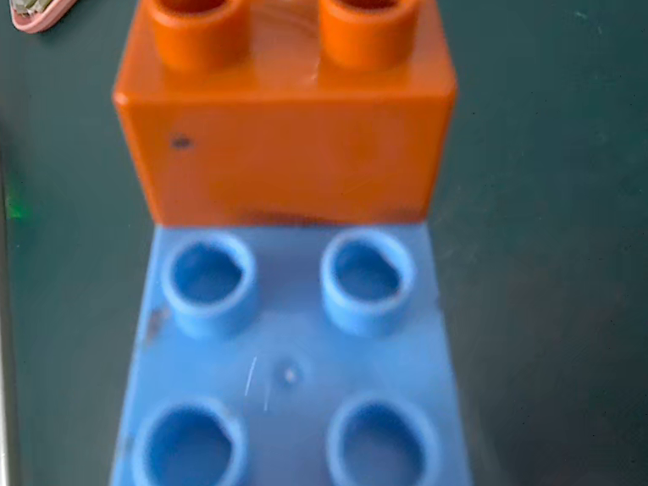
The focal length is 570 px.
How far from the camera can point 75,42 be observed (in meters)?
0.39

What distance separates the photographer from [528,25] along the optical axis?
0.739 ft

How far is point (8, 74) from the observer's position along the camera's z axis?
1.388ft

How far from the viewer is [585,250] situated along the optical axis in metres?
0.19

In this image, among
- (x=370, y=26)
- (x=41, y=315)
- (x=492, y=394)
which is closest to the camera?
(x=370, y=26)

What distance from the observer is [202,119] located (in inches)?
2.65

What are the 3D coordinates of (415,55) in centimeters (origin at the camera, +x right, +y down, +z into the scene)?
(1.1, -2.2, 7.0)

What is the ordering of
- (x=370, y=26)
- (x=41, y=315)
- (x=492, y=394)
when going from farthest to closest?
(x=41, y=315) > (x=492, y=394) > (x=370, y=26)

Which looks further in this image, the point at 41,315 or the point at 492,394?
the point at 41,315

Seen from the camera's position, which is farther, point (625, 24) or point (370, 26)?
point (625, 24)

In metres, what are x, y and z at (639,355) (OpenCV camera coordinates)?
(0.091, 0.029, 0.180)

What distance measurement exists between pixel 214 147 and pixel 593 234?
0.16m

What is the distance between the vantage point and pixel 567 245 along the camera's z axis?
0.646ft

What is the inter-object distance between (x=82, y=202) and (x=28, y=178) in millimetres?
70

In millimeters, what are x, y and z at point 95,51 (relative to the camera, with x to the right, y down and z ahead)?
(-158, -124, 370)

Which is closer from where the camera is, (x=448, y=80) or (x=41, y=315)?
(x=448, y=80)

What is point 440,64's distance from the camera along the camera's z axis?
2.72 inches

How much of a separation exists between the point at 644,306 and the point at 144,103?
16.8cm

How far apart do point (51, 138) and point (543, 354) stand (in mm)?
320

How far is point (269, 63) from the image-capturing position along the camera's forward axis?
0.07m

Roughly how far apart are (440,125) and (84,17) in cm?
40.1

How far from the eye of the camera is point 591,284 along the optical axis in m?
0.19

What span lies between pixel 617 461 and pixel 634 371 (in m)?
0.02
